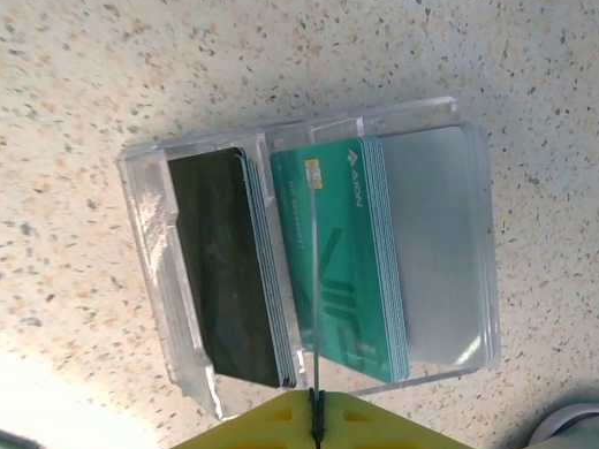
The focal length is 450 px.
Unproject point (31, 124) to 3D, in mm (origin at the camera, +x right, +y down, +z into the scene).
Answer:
(-104, -39, 179)

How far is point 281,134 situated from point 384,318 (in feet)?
0.315

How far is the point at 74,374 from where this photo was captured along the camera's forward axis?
0.192m

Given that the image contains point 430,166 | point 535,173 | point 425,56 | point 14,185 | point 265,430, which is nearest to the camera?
point 265,430

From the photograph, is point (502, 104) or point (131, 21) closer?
point (131, 21)

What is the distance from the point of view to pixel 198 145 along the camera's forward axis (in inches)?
7.66

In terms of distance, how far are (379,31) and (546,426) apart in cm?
23.5

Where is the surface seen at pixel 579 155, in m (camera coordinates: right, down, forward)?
(0.156, -0.038, 0.246)

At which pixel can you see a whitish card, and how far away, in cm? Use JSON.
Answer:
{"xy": [438, 244], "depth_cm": 15.4}

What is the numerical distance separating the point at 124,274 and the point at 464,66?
0.614 feet

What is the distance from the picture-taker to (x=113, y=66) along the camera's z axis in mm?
184

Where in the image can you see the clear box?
(161, 268)

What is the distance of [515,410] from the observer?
25.5 cm

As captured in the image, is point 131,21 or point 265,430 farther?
point 131,21

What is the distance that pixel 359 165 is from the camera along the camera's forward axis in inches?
5.65

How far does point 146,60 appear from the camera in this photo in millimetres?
187

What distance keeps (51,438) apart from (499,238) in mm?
236

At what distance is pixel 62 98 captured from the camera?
0.181m

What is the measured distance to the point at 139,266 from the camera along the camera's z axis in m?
0.194
